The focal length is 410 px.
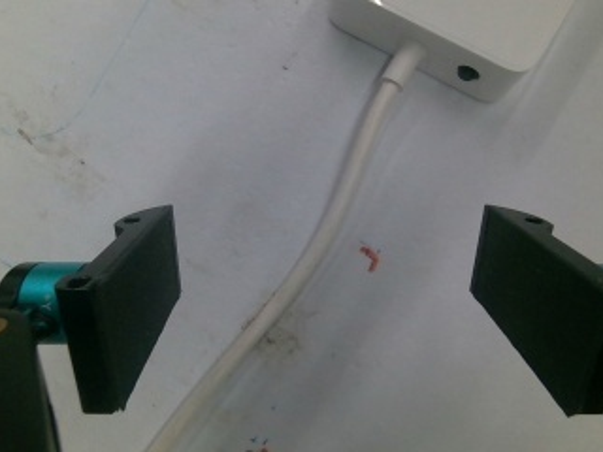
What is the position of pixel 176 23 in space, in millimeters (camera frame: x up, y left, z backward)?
(96, 59, -191)

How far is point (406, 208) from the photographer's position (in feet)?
0.577

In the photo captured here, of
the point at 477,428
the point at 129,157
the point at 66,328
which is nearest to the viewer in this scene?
the point at 66,328

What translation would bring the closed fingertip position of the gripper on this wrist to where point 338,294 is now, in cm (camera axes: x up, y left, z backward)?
(-2.2, -0.9, -6.2)

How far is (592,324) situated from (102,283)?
0.087m

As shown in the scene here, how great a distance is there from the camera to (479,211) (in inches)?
6.84

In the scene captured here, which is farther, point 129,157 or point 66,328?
point 129,157

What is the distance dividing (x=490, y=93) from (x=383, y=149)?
48mm

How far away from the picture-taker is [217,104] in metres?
0.186

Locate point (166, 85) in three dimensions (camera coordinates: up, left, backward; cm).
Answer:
(6.6, 6.3, -18.9)

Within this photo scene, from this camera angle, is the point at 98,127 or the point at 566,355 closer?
the point at 566,355

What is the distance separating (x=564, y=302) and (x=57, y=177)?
0.203 meters

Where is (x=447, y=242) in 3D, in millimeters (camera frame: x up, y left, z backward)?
(-7, -61, -174)

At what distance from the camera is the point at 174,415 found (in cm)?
17.6

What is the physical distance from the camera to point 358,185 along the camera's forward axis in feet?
0.578

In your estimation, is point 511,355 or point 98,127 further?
point 98,127

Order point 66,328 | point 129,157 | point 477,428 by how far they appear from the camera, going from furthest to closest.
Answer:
point 129,157
point 477,428
point 66,328

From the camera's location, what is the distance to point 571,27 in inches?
6.95

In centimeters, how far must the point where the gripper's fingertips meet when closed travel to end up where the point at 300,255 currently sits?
6.5

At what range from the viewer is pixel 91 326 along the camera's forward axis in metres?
0.071

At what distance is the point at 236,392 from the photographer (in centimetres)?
17.5

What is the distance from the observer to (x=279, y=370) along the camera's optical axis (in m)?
0.175

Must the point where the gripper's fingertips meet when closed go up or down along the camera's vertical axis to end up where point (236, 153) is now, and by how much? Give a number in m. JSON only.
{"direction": "up", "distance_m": 0.040}

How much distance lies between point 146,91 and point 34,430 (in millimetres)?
173

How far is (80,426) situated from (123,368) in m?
0.136

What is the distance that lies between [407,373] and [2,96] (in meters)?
0.229

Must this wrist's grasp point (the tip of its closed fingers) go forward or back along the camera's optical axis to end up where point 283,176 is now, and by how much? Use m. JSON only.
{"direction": "forward", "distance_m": 0.067}
